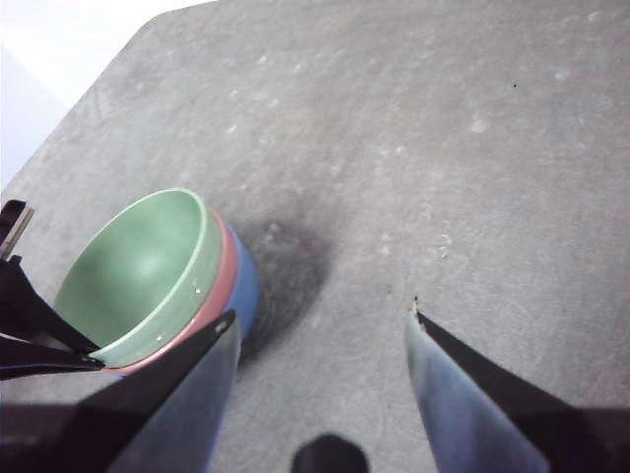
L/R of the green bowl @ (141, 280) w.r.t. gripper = left
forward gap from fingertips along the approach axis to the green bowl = 244 mm
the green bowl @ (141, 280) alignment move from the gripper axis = 163 mm to the left, 111 mm down
